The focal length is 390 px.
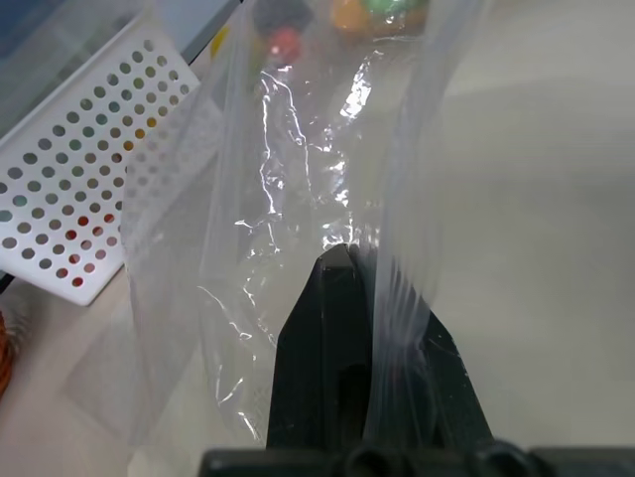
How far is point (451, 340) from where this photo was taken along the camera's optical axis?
0.07 metres

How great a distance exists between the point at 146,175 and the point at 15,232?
0.11 m

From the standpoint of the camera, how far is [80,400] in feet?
0.94

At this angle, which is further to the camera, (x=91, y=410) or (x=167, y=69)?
(x=167, y=69)

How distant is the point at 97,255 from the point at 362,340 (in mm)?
356

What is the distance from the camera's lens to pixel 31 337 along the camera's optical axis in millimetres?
385

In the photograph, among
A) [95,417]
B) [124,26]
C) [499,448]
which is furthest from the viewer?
[124,26]

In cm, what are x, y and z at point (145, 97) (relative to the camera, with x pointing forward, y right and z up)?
(35.1, -15.3, 13.0)

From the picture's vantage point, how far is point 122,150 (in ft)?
1.15

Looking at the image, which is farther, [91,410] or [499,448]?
[91,410]

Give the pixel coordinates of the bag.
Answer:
[297,200]

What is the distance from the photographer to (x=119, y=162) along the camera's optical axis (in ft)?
1.15

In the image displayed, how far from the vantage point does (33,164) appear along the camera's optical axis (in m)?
0.31

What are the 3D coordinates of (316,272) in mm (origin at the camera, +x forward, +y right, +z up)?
(80, 0, -6)

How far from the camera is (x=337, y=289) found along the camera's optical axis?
7.4cm

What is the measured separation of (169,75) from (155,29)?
0.126 ft

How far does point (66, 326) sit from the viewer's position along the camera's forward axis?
36.4cm

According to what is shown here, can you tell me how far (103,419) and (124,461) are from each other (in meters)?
0.05
